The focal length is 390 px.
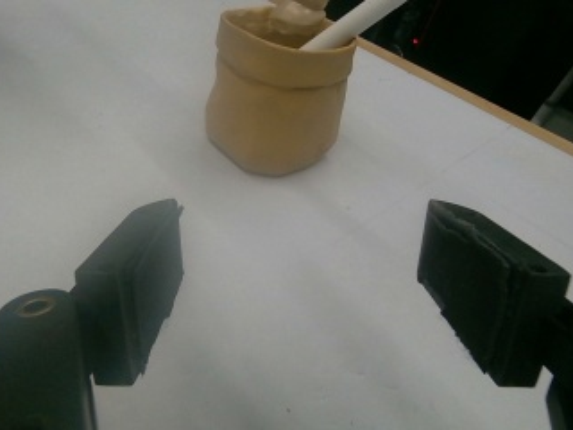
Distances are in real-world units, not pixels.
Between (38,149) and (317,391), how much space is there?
190mm

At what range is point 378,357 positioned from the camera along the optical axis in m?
0.163

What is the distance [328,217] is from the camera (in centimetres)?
22.1

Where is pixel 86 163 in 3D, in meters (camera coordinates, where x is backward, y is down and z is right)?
(-0.208, -0.028, -0.109)

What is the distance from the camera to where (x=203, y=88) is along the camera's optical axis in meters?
0.301

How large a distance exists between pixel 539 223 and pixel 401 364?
17.0cm

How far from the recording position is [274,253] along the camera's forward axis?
19.2 centimetres

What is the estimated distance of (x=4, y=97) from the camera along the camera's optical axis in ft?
0.770

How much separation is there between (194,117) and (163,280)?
0.669 feet

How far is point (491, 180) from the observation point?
29.7cm

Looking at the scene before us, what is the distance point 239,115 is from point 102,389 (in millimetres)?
147

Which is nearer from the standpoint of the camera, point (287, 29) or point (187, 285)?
point (187, 285)

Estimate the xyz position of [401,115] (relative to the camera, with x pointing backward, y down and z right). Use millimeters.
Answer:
(-346, -87, 101)

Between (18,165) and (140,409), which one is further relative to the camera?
(18,165)

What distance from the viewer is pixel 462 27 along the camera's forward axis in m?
1.646

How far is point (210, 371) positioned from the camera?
142 millimetres

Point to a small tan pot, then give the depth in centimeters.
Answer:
(280, 94), 19.9 centimeters
